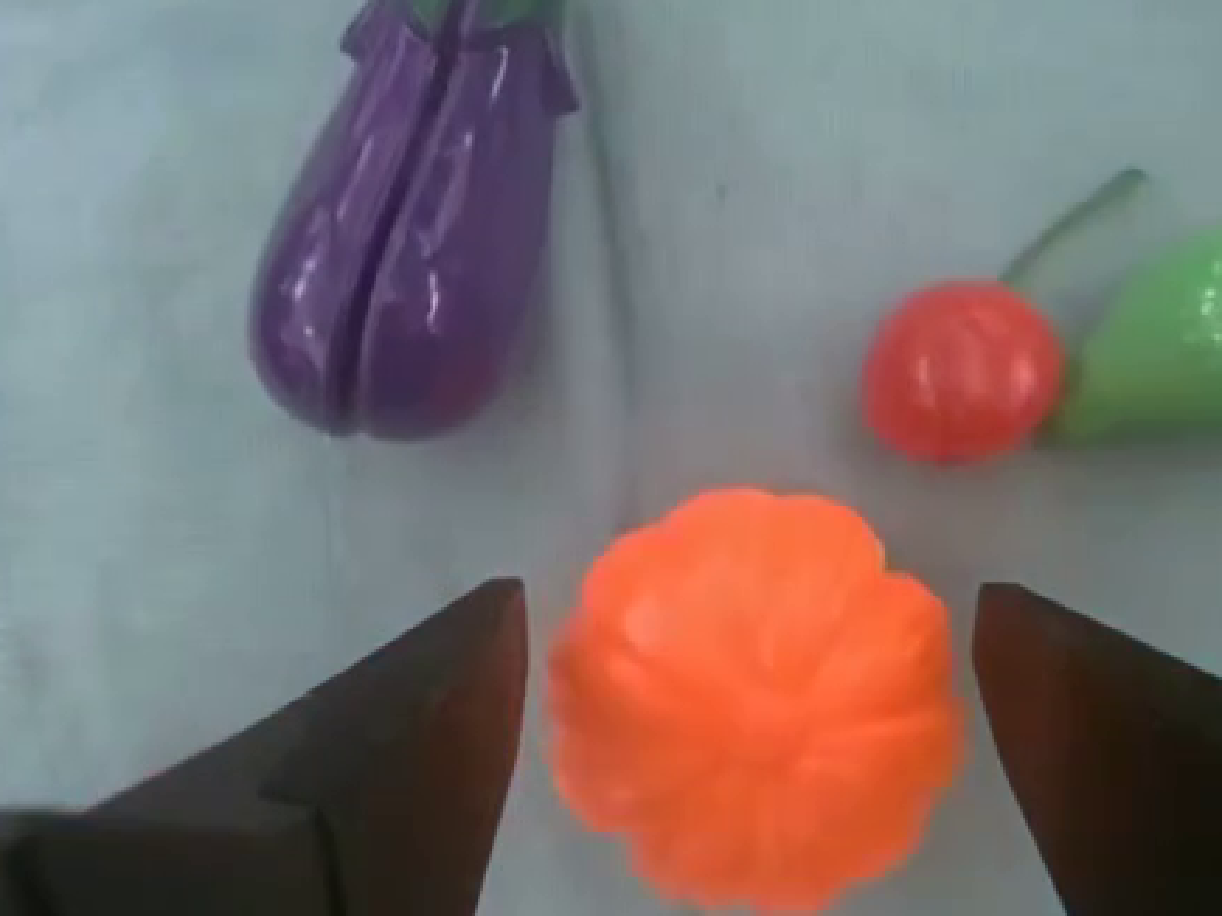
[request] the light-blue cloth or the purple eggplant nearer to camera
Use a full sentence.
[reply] Of the light-blue cloth and the purple eggplant, the lower depth value goes to the purple eggplant.
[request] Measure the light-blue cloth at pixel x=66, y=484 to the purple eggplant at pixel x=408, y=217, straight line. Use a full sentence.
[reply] Measured in 3D, the distance from the light-blue cloth to the purple eggplant is 3.0in.
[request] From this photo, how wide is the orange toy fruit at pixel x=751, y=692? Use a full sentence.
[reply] In reality, the orange toy fruit at pixel x=751, y=692 is 1.9in wide.
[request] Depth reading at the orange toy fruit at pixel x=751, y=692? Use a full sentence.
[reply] The range from the camera to the orange toy fruit at pixel x=751, y=692 is 3.8in.
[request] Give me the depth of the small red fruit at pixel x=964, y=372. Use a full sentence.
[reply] The small red fruit at pixel x=964, y=372 has a depth from the camera of 4.4in.
